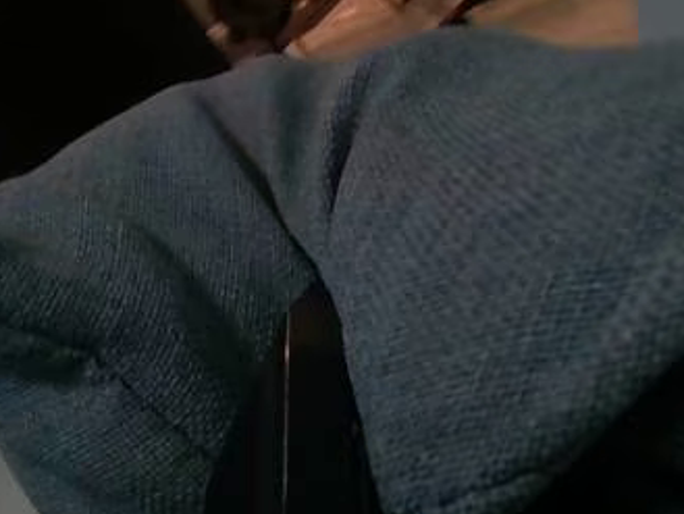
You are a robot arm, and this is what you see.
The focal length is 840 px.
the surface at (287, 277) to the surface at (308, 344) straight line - 3 cm.
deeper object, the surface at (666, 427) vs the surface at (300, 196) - The surface at (300, 196).
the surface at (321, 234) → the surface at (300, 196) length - 1 cm.
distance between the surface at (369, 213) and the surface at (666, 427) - 4 cm.
